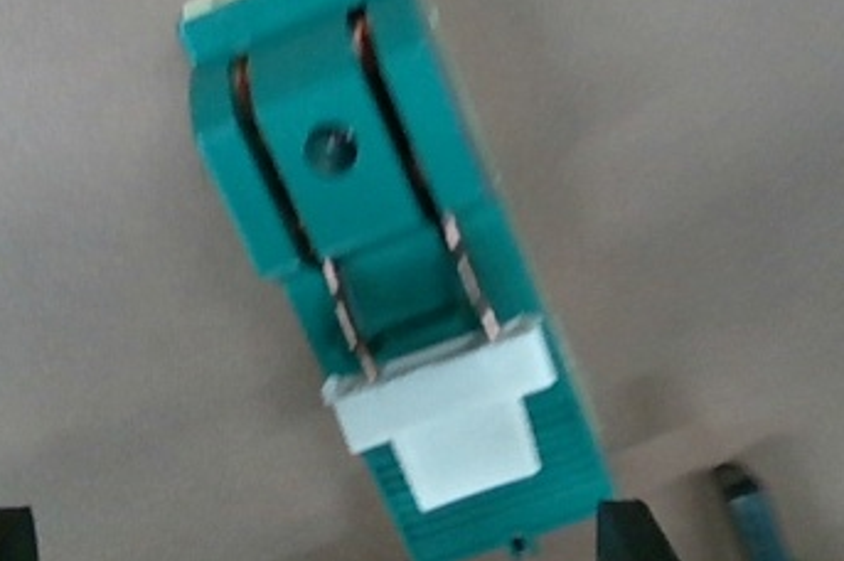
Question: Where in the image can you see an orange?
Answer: No orange in view.

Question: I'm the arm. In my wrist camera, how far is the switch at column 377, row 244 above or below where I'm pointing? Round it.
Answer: 5 cm up.

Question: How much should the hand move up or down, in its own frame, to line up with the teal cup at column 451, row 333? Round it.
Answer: No teal cup in view.

